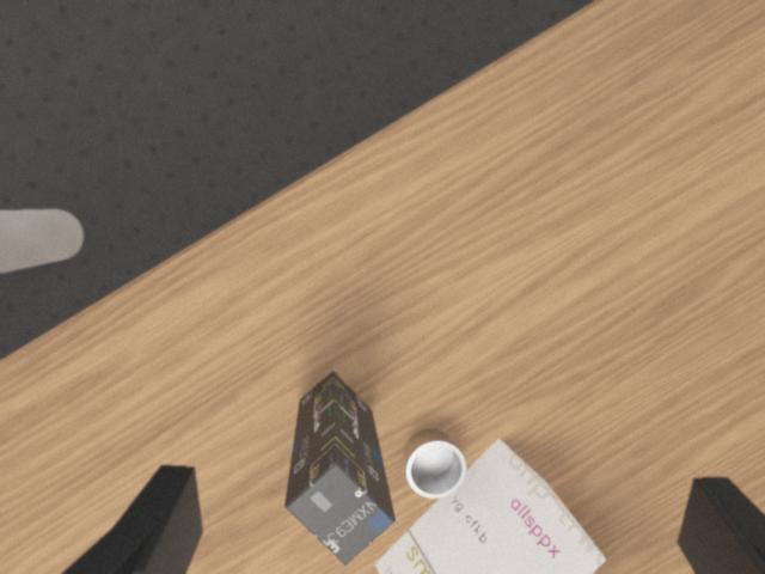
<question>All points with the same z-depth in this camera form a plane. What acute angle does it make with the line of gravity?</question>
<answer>80°</answer>
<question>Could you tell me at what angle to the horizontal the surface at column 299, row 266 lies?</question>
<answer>0°</answer>
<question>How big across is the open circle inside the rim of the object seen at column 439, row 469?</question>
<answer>2.6 centimeters</answer>
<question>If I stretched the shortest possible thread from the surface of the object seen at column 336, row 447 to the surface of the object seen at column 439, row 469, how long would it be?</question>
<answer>2.4 centimeters</answer>
